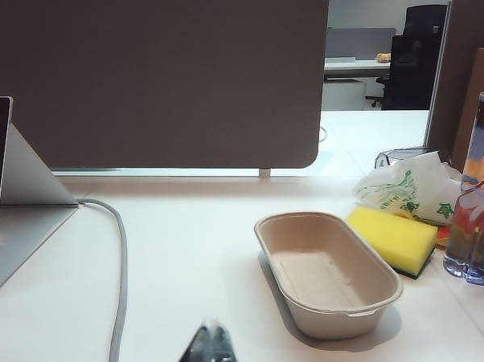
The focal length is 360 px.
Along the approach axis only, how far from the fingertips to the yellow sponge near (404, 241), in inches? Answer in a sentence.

The fingertips would draw level with the yellow sponge near (404, 241) after a forward move of 10.3 inches.

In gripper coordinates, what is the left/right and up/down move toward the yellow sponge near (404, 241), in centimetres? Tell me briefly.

You'd move 18.3 centimetres to the right and 18.1 centimetres down.

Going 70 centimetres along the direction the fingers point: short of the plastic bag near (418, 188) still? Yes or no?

no

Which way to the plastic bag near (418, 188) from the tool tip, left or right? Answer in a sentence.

To grasp the plastic bag near (418, 188), the jaws have to slide right.

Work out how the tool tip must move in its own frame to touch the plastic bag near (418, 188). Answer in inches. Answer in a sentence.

You'd move 8.9 inches to the right, 6.3 inches down and 13.6 inches forward.

